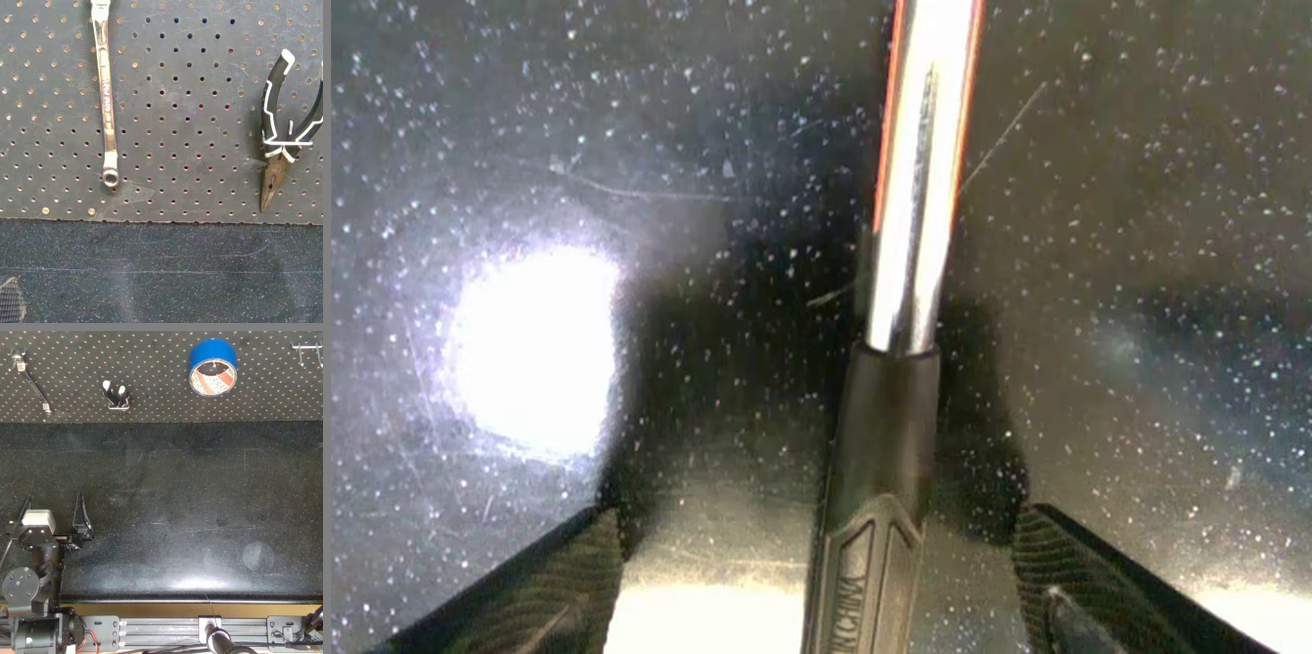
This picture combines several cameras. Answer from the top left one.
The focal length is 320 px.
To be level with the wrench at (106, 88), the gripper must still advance 23.8 centimetres.
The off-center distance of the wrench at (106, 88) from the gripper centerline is 7.5 centimetres left.
